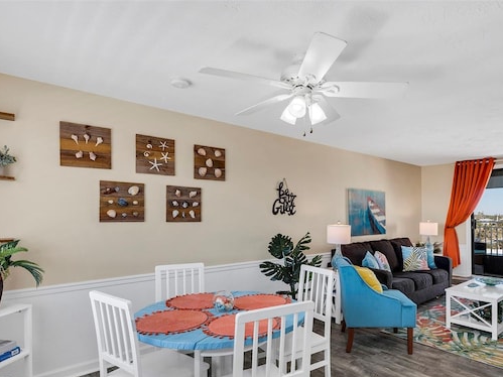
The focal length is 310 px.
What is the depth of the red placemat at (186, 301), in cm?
240.8
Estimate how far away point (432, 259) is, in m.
5.258
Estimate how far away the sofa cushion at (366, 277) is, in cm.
330.1
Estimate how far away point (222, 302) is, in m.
2.199
